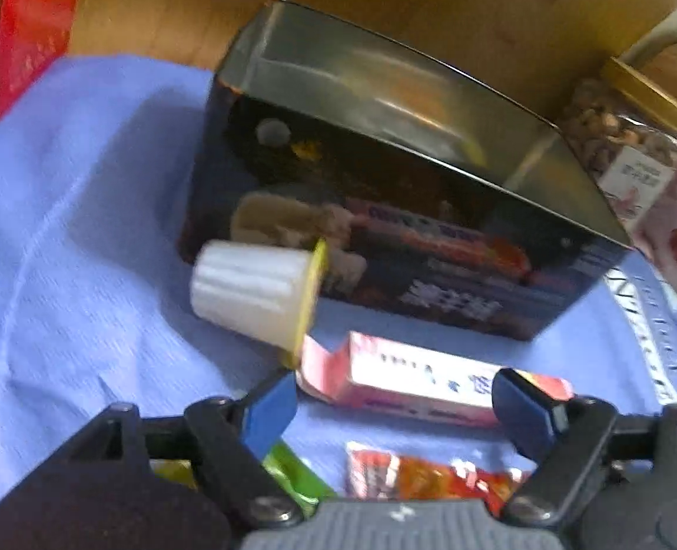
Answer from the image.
Can you tell how far the dark open-topped box seen at (390, 224) is from the camera? Give it in millimetres. No need to be exact.
157 millimetres
Estimate the distance that separates the pink candy box seen at (414, 388) and the red packet seen at (437, 480). Give it in millimetres. No need to be exact.
40 millimetres
How far does the pink candy box seen at (414, 388) lie from the point of view of this shot? Give it in millimetres. No need to be exact.
145 millimetres
Work out how far the red packet seen at (437, 480) is from the camera's viewpoint. Give it in millimetres. No need to be exact.
149 millimetres
